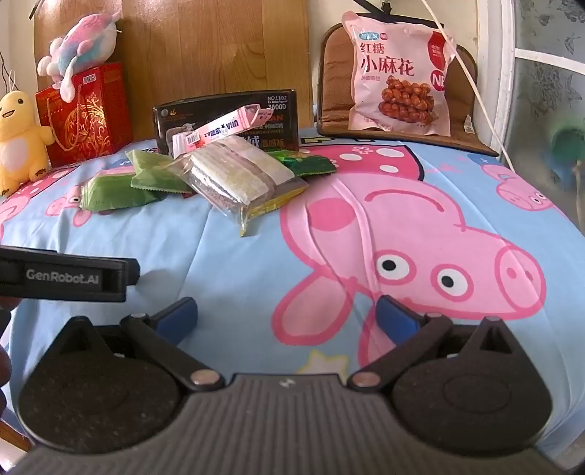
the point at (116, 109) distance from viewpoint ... 0.45 m
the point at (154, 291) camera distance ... 0.16 m
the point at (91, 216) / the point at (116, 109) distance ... 0.36 m
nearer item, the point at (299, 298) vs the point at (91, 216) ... the point at (299, 298)
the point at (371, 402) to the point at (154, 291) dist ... 0.15 m
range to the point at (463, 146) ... 0.38 m
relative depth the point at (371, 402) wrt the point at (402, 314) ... -0.05 m
